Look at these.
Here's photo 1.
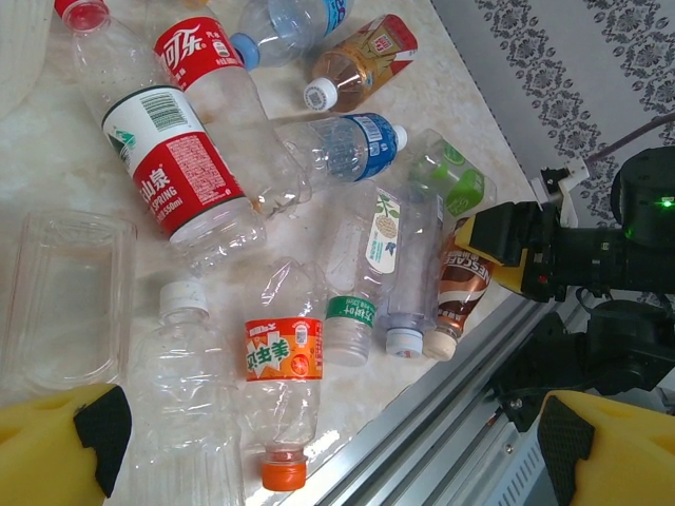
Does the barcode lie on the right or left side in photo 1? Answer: Left
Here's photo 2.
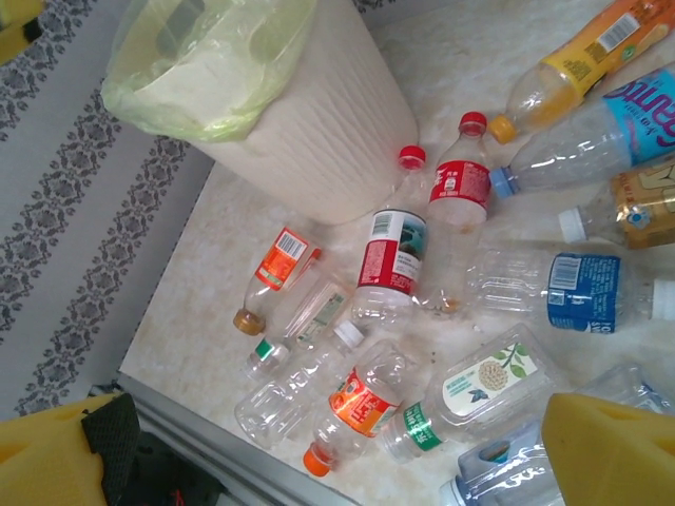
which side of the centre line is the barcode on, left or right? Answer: Right
